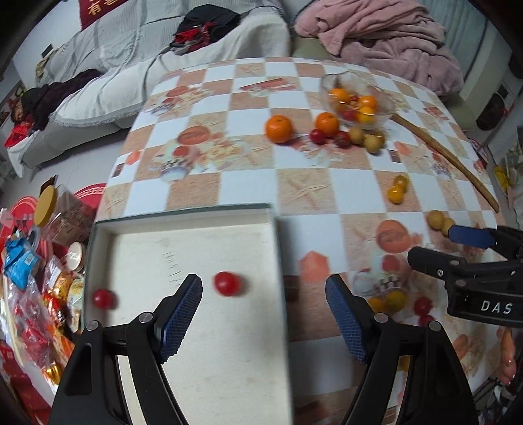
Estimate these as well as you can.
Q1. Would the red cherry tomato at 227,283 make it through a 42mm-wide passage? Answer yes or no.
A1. Yes

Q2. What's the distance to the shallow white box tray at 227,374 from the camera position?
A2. The shallow white box tray at 227,374 sits about 145mm away.

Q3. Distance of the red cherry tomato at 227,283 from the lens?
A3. I'd estimate 165mm.

